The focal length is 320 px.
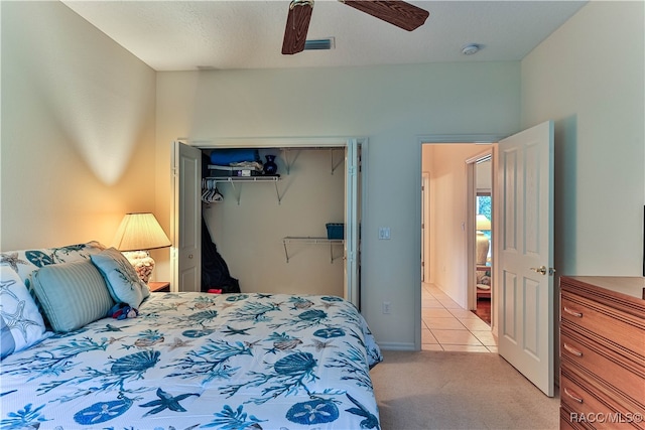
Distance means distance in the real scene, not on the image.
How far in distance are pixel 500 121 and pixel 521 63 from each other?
0.56 meters

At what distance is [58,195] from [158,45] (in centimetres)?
148

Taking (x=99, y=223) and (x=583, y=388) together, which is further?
(x=99, y=223)

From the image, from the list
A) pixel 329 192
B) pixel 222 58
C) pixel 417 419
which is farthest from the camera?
pixel 329 192

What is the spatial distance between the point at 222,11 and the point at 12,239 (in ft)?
6.47

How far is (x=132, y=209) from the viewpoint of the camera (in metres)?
2.92

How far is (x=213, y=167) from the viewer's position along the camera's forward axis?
3674 millimetres

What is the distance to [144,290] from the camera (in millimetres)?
2172

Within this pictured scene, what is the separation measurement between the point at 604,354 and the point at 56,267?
8.46 feet

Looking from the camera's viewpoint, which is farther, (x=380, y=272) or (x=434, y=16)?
(x=380, y=272)

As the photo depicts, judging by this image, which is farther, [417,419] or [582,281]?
[417,419]

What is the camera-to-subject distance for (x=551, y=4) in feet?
7.05

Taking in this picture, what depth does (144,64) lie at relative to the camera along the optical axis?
3047 mm

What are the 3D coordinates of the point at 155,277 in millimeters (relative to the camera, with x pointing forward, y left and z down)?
(3273, 1729, 648)

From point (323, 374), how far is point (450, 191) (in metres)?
4.49

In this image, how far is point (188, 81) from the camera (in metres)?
3.21

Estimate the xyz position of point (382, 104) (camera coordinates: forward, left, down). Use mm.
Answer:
(3088, -586, -1084)

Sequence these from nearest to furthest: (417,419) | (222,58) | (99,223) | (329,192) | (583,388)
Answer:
1. (583,388)
2. (417,419)
3. (99,223)
4. (222,58)
5. (329,192)

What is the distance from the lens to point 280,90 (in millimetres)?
3156

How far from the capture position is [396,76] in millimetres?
3070

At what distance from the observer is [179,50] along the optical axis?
2.78m

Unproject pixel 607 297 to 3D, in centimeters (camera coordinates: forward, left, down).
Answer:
(127, -115, 33)

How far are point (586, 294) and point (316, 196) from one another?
293 centimetres
